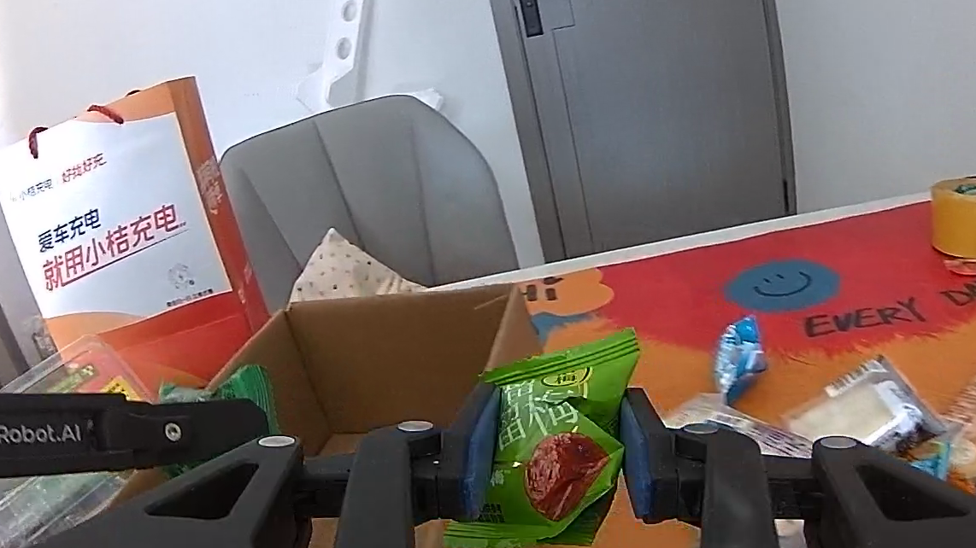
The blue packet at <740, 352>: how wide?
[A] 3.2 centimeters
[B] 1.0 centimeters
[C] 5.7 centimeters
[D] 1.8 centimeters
A
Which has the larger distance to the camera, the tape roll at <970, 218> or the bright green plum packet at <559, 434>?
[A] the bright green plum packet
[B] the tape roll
B
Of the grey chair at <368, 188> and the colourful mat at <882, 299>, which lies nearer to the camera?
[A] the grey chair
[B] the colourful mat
B
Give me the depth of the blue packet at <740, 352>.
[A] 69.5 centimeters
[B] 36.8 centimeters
B
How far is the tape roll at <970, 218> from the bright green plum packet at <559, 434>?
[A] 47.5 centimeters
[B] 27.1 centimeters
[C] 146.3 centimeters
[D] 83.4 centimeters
A
